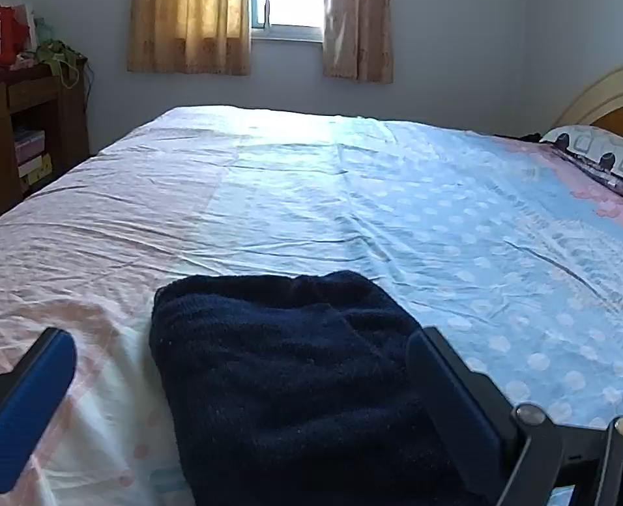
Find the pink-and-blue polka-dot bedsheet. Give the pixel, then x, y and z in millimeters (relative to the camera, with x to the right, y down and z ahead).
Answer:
[478,228], at (306, -37, 680)

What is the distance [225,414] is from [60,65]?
2371mm

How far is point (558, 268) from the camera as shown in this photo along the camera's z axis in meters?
0.556

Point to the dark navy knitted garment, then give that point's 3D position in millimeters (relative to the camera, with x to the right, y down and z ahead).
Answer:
(302, 417), at (-2, 106, 243)

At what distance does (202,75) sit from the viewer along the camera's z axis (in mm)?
2166

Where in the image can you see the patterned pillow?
(602, 157)

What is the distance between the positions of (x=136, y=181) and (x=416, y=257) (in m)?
0.540

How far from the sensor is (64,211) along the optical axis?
0.576m

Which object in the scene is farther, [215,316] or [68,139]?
[68,139]

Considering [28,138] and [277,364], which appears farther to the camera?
[28,138]

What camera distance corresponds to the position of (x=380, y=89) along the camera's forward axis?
7.338 feet

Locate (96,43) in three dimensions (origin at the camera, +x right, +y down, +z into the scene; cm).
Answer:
(-133.9, -133.9, 201.7)

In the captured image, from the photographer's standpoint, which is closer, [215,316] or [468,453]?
[468,453]

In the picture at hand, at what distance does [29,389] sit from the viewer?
0.073 metres

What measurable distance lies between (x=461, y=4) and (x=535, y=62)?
1.910 feet

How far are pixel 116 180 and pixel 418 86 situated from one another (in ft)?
6.685

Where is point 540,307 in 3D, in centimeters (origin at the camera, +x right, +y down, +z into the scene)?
(30.6, 7.7, 46.2)

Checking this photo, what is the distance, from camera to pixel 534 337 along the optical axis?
407 mm

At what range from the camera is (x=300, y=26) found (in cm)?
212.6

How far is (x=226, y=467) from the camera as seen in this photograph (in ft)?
0.671
